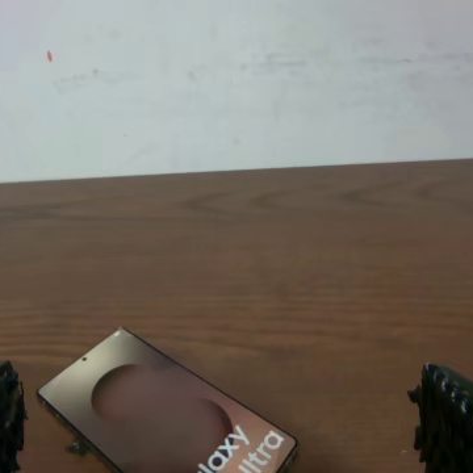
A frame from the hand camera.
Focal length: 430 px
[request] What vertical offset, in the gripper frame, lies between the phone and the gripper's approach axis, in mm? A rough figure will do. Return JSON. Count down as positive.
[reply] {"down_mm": 150}
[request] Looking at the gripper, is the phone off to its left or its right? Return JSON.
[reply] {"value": "left"}
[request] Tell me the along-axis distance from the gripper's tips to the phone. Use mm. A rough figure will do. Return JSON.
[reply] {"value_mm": 118}
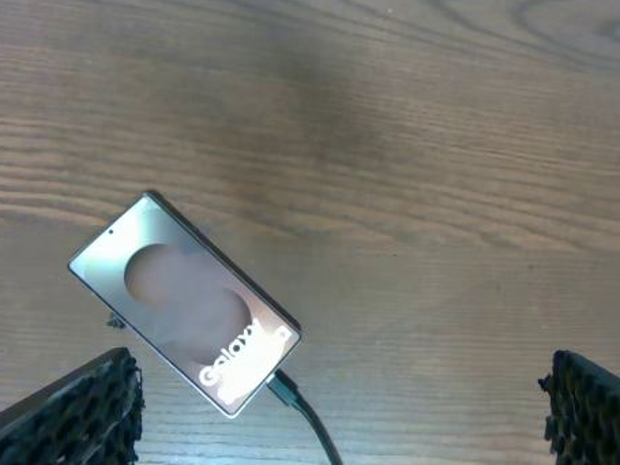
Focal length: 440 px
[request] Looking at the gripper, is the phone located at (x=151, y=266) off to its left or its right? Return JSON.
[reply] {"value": "left"}
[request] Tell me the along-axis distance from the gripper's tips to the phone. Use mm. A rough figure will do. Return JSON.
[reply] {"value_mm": 209}
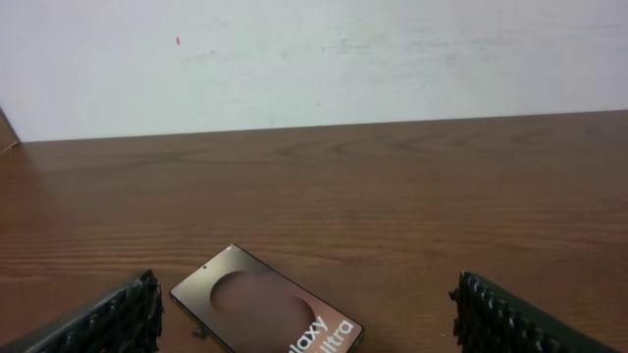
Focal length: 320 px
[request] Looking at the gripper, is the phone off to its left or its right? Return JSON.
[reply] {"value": "left"}
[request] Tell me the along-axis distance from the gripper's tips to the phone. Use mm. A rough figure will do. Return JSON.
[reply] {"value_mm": 117}
